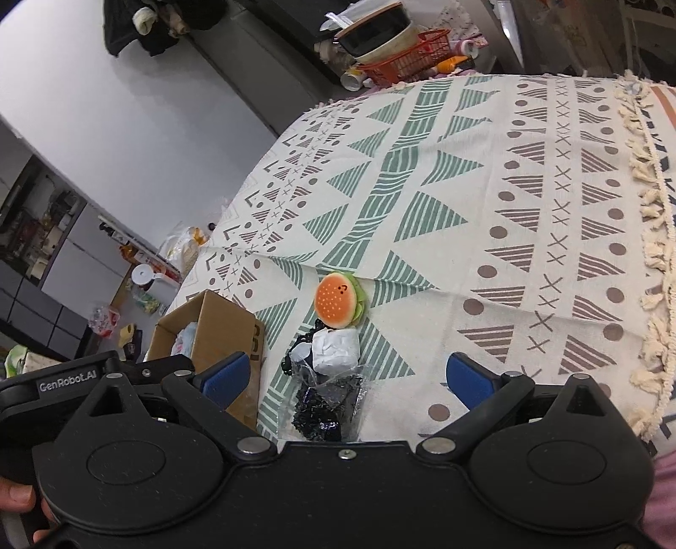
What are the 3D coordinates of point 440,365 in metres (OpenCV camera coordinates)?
(0.077, 0.072, 0.248)

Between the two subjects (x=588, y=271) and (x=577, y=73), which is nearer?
(x=588, y=271)

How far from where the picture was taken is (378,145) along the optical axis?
46.2 cm

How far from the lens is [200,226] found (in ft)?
4.799

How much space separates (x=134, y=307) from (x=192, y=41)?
176.5cm

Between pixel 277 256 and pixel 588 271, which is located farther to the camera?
pixel 277 256

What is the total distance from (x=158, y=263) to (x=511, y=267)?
1.714m

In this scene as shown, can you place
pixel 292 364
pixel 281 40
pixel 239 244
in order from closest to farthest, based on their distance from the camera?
pixel 292 364
pixel 239 244
pixel 281 40

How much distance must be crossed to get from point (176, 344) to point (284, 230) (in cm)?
24.2

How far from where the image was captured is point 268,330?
39.7 centimetres

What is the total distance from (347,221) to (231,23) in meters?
1.293

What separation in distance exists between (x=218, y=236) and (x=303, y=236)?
254 millimetres

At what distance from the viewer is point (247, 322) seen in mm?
366

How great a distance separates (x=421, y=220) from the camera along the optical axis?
32.5cm

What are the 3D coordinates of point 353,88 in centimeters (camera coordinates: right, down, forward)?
(1.6, -51.0, 74.2)

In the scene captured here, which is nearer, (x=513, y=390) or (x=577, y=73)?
(x=513, y=390)

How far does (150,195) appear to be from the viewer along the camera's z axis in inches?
48.59

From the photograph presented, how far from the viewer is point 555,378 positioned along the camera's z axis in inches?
7.31

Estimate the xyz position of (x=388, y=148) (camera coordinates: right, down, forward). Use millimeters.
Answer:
(62, -195, 444)

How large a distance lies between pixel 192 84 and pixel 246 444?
173.5 centimetres

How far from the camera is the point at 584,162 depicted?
256 mm

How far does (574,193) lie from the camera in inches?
9.95

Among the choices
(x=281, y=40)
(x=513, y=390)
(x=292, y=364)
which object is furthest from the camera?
(x=281, y=40)
